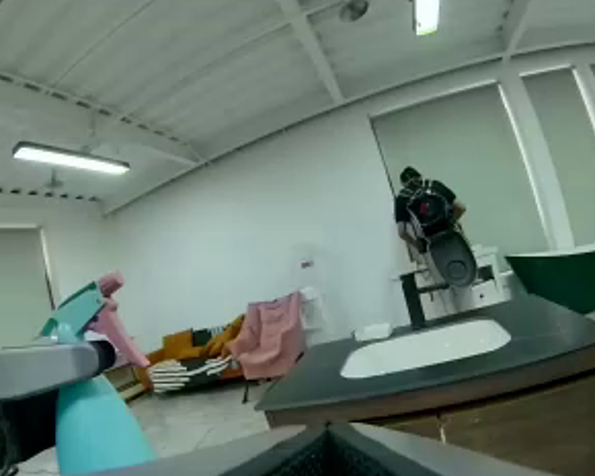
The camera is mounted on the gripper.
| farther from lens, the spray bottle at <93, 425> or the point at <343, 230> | the point at <343, 230> |
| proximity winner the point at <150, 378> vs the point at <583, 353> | the point at <583, 353> |
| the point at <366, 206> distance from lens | 11.0 feet |
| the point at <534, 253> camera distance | 8.9 feet |
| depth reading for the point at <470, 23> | 8.2 feet |
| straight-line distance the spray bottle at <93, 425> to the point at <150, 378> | 13.1 feet |
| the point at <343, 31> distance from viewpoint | 8.2 feet |
